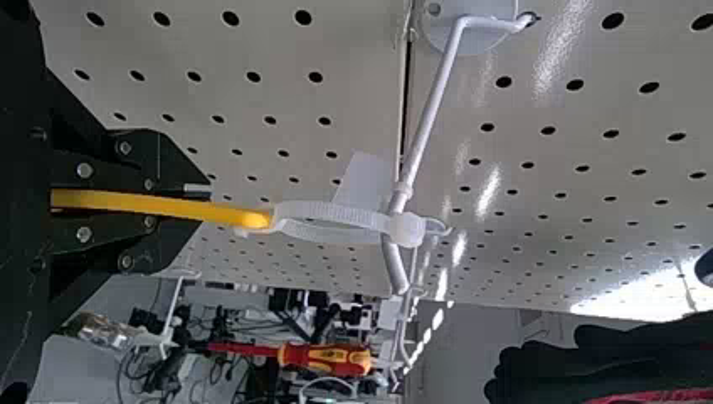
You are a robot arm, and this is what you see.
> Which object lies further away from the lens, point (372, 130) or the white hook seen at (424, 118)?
Point (372, 130)
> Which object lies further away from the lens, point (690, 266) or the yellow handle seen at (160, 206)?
Point (690, 266)
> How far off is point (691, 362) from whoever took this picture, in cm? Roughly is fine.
18 cm
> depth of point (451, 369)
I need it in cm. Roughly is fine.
331 cm
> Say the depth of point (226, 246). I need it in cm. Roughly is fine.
37 cm
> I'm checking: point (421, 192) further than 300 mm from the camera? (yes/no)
No
